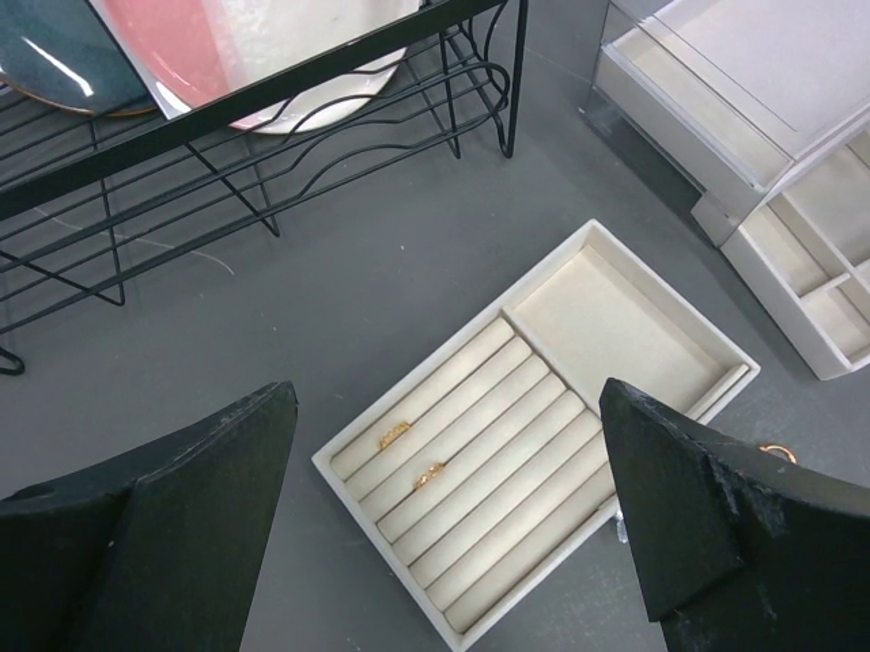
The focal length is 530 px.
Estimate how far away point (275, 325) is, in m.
0.367
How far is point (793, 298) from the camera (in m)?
0.305
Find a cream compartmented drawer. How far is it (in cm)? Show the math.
Location: (472, 474)
Endpoints: (385, 557), (678, 296)
Span in pixels = sqrt((678 - 385)**2 + (557 - 296)**2) = 392 px
Actual span ~ 22.9 cm
Distance = focal length * actual span / span in pixels = 530 * 22.9 / 392 = 31.0 cm
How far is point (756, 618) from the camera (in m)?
0.075
